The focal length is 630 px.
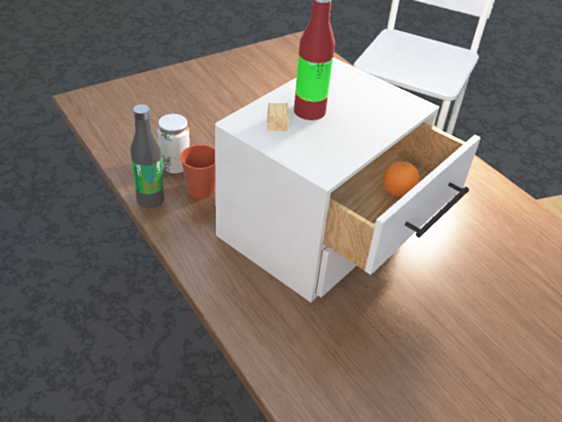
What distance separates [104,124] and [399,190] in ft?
2.565

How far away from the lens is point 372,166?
1252 millimetres

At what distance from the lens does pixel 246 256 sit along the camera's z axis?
1247mm

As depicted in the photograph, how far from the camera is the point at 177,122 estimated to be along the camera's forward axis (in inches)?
53.52

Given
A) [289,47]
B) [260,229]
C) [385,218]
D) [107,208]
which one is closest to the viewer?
[385,218]

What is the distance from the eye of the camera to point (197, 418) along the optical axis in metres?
1.883

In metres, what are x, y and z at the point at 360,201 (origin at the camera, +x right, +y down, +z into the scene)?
(0.148, -0.017, 1.172)

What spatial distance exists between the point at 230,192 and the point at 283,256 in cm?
15.5

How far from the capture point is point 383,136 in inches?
43.57

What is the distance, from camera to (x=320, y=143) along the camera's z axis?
1.080 metres

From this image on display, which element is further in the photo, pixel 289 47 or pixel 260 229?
pixel 289 47

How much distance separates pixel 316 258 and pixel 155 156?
40.1 cm

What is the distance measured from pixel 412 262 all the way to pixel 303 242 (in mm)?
286

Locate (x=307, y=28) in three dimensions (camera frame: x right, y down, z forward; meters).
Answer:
(0.044, -0.301, 1.035)

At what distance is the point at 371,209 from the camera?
3.798ft

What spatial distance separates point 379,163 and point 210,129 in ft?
1.602

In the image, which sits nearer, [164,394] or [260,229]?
[260,229]

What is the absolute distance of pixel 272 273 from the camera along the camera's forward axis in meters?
1.214

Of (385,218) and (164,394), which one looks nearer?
(385,218)

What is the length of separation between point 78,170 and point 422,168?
184.8 cm

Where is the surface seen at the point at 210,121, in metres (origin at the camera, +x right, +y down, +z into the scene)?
(-0.179, -0.225, 1.582)

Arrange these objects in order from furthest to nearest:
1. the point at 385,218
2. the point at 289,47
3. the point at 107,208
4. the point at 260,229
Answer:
the point at 107,208 → the point at 289,47 → the point at 260,229 → the point at 385,218

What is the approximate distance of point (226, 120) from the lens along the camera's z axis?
111.5 centimetres
